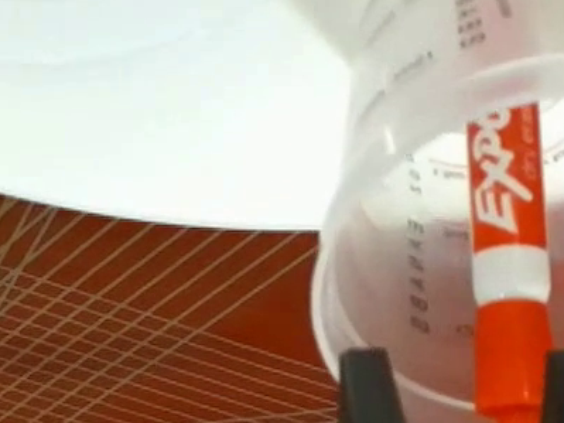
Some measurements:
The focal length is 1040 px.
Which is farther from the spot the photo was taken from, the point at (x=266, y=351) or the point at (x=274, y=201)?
The point at (x=266, y=351) is the more distant one.
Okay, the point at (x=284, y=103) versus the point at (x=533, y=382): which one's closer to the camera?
Pretty sure it's the point at (x=533, y=382).
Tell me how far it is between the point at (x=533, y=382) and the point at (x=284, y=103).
About 125 mm, straight-line.
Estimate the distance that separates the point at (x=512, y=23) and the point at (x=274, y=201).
Looks like 129 mm.
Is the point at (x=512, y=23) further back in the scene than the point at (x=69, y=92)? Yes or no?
No.
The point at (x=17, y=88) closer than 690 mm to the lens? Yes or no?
Yes.
